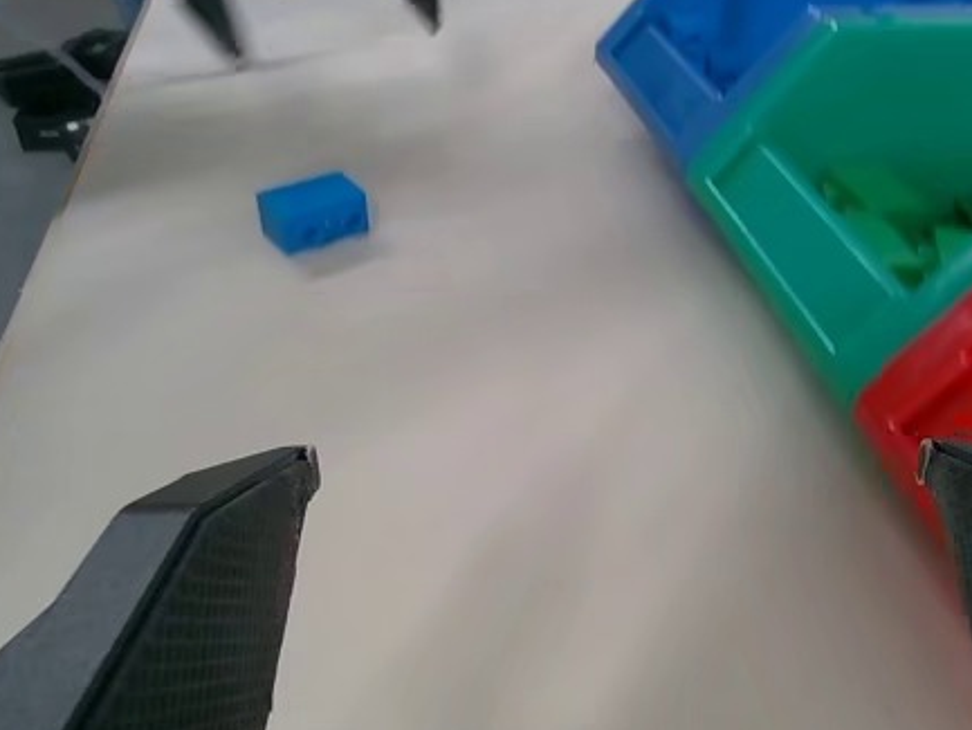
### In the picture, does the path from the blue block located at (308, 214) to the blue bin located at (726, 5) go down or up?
up

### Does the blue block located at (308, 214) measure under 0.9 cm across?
no

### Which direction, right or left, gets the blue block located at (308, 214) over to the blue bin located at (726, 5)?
right

